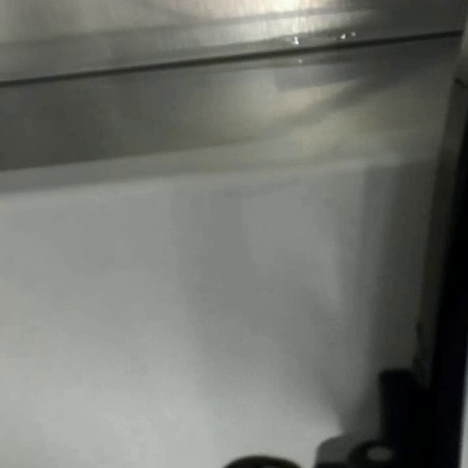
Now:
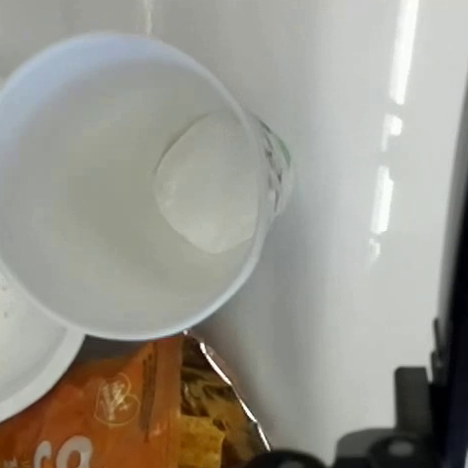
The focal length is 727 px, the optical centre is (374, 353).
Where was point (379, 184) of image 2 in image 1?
out of view
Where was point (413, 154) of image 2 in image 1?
out of view
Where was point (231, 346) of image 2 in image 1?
out of view
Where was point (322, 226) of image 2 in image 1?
out of view
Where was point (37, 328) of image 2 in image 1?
out of view
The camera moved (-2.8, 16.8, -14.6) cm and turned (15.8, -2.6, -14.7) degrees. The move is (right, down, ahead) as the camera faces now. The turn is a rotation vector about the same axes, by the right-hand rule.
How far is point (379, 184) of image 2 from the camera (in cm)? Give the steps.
In image 1: out of view, so can't triangulate
Depth ~ 32.0 cm
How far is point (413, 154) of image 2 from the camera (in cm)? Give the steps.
In image 1: out of view, so can't triangulate
Depth ~ 31.5 cm
